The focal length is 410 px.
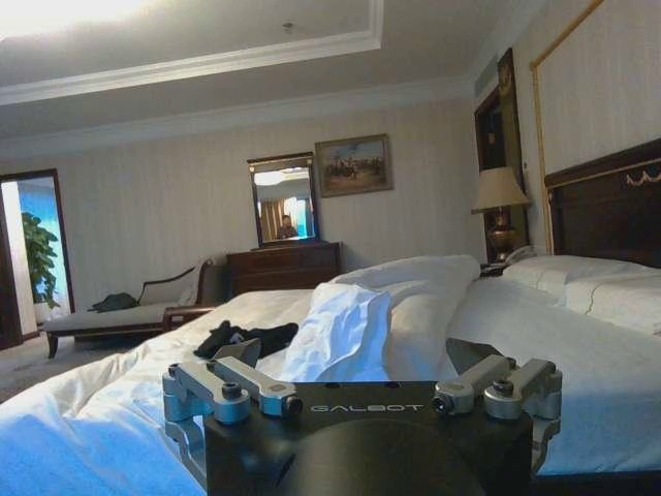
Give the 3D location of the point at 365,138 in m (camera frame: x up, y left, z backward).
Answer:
(1.219, -0.353, -4.361)

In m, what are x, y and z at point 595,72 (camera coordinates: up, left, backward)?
(0.920, -1.346, -2.066)

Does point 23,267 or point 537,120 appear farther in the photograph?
point 23,267

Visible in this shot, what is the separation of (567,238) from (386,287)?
1.70 m

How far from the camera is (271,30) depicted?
3.15 m

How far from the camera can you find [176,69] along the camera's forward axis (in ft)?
11.48

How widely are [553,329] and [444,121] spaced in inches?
136.08

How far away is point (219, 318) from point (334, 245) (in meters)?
2.21

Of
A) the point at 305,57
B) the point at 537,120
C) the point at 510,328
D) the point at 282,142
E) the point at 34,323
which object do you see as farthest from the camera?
the point at 34,323

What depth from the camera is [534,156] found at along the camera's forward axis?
287.3 centimetres

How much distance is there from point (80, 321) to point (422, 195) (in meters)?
3.71

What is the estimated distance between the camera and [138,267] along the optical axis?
15.176ft

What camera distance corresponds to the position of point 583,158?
7.382ft

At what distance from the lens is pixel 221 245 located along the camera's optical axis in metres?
4.54

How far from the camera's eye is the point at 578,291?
1470 mm

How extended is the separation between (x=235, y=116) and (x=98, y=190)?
5.925ft

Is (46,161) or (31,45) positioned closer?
(31,45)

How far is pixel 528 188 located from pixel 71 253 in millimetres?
4800

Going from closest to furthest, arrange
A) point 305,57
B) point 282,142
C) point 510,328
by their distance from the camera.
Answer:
point 510,328 → point 305,57 → point 282,142

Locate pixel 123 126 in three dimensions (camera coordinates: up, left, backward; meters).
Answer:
(1.427, 2.360, -4.576)

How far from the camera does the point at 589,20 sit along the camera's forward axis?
2.07 m

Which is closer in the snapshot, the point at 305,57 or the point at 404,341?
the point at 404,341

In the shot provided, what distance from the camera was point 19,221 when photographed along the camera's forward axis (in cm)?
507.9
